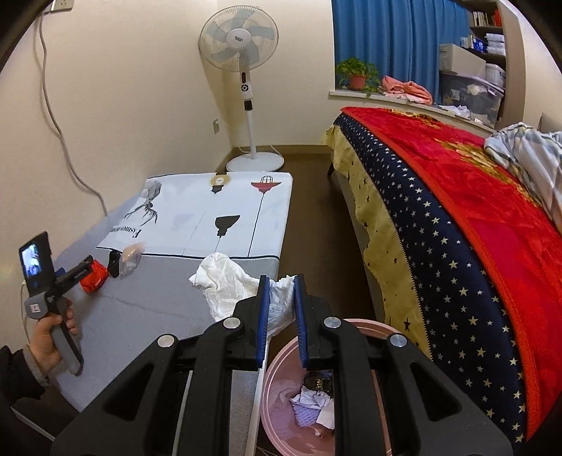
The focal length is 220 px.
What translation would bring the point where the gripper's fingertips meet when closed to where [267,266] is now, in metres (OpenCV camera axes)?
(-0.023, 0.022, 0.218)

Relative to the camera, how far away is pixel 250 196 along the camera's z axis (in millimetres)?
519

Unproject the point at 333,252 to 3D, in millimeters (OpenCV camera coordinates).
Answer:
(216, 91, 867)

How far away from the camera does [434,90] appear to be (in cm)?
148.9

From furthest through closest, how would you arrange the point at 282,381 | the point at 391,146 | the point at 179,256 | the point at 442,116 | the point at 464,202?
the point at 442,116 → the point at 391,146 → the point at 179,256 → the point at 282,381 → the point at 464,202

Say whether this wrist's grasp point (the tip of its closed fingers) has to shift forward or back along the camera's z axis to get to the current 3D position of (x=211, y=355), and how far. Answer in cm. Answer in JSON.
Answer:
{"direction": "back", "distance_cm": 7.1}

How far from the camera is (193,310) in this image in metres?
0.292

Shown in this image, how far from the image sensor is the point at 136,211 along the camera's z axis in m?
0.523

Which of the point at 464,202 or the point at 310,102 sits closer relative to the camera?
the point at 464,202

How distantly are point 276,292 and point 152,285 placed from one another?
31.7 cm

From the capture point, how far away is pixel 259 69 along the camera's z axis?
1.164 meters

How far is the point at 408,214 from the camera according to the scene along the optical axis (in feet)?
1.088

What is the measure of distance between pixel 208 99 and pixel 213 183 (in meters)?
0.845

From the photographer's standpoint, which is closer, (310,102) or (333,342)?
(333,342)

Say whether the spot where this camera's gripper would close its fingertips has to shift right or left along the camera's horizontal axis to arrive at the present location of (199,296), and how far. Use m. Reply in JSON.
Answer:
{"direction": "left", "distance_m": 0.129}

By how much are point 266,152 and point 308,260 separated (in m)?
0.991

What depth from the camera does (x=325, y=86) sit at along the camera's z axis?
4.067 ft

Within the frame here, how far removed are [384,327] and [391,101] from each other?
1.605 m

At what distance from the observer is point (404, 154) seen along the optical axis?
0.409 metres

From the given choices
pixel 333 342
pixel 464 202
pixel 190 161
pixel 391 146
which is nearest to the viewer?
pixel 333 342

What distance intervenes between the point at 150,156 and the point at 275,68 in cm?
106.9

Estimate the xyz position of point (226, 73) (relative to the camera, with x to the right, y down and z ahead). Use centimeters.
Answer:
(-38.2, -109.9, 118.4)

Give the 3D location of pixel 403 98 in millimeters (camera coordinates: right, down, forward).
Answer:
(923, -993, 1209)

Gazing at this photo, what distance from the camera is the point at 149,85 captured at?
21.26 inches

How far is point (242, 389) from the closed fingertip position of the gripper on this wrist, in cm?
17.5

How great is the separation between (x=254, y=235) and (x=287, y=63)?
1347 millimetres

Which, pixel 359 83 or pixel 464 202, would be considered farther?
pixel 359 83
